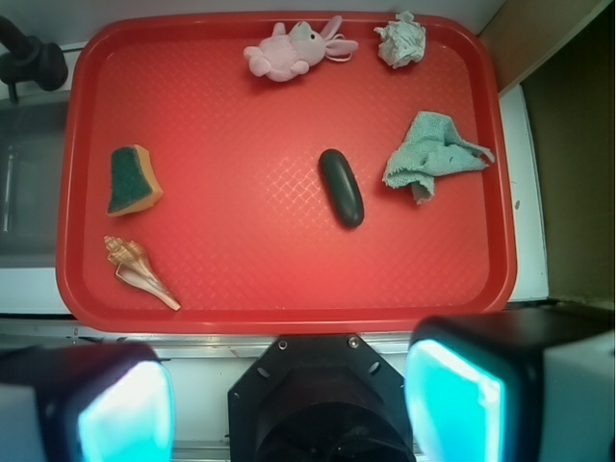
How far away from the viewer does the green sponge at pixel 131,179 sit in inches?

11.6 inches

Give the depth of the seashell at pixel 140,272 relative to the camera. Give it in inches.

11.4 inches

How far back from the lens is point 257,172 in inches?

12.5 inches

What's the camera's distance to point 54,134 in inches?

12.9 inches

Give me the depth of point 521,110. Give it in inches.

13.4 inches

